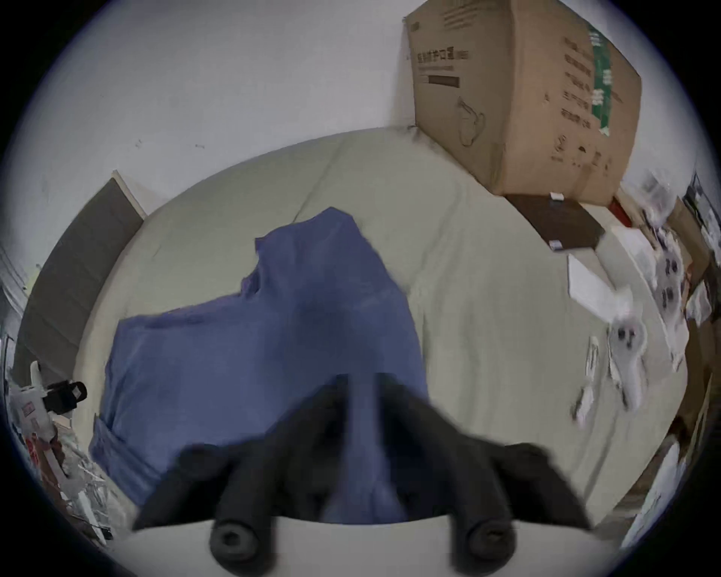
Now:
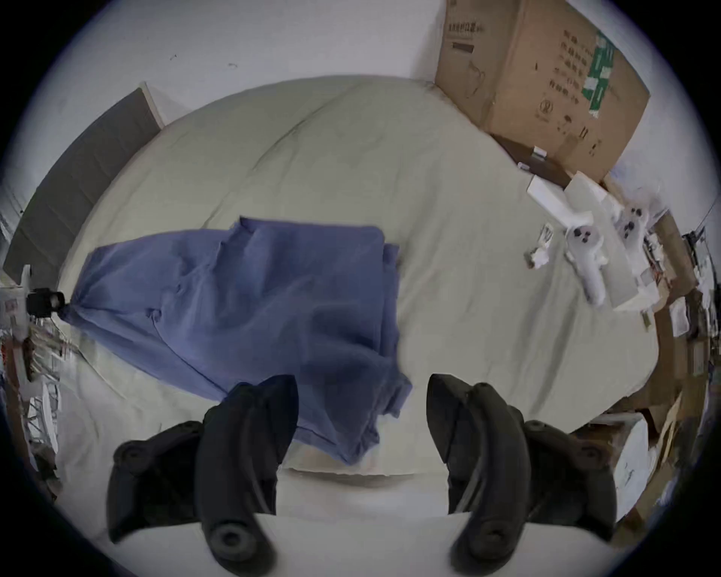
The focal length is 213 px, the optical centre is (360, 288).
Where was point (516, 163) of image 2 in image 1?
[547, 243]
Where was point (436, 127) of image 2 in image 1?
[449, 215]
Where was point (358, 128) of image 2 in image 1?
[353, 251]
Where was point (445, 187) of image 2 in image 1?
[486, 353]
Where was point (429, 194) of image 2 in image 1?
[470, 378]
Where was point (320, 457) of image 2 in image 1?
out of view
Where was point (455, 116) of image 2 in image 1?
[459, 178]
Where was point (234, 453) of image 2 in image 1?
on the gripper
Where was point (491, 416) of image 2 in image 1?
on the gripper
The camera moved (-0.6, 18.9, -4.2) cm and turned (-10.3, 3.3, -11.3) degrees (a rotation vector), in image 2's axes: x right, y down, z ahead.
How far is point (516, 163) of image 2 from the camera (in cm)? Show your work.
Same point in image 1: (547, 243)
Lens distortion: too large to triangulate
Estimated depth ≈ 30.8 cm
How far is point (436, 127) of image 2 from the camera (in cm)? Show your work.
Same point in image 1: (449, 215)
Lens distortion: too large to triangulate
Estimated depth ≈ 34.0 cm
